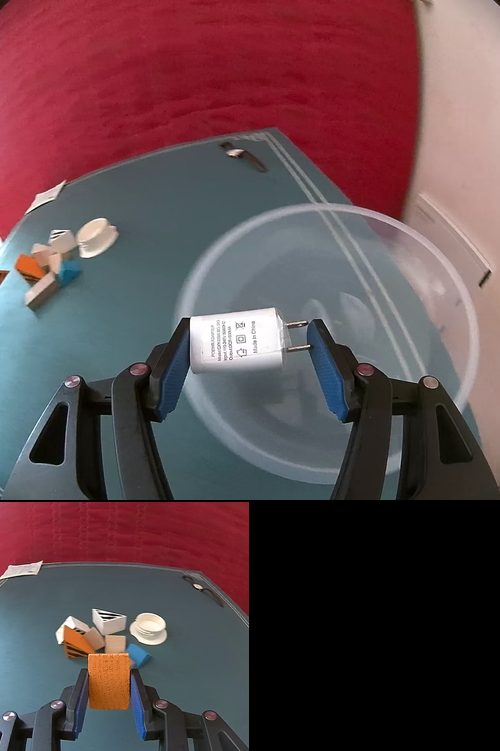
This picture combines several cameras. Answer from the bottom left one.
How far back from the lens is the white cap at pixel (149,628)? 10.3 inches.
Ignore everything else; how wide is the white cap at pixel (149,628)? 2.5 inches.
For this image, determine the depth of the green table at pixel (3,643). 9.5 inches.
